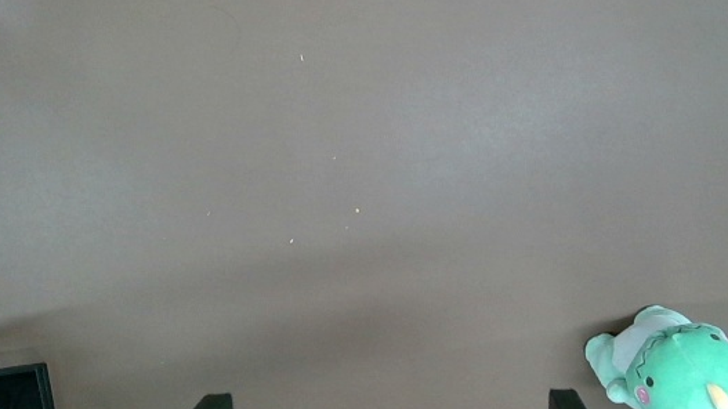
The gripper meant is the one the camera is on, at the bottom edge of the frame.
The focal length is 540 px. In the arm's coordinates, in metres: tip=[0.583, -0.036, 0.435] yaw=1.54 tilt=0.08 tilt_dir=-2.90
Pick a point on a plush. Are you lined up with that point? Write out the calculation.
Plush: at (670, 366)
Going straight down, the gripper lands at: (422, 244)
Error right in the image ≈ 0.208 m
Error up in the image ≈ -0.086 m
Image right, in the arm's axes = (cos(yaw), sin(yaw)) = (cos(1.54), sin(1.54)) = (0.031, 1.000)
Image up, in the arm's axes = (-sin(yaw), cos(yaw)) = (-1.000, 0.031)
Move = error right × image right + error up × image up = 0.208 × (0.031, 1.000) + (-0.086) × (-1.000, 0.031) = (0.092, 0.205) m
New position = tip + move = (0.583, -0.036) + (0.092, 0.205) = (0.675, 0.169) m
Length of the move = √(0.092² + 0.205²) = 0.225 m
Lined up (within 0.02 m)? 0.225 ≥ 0.02, so no
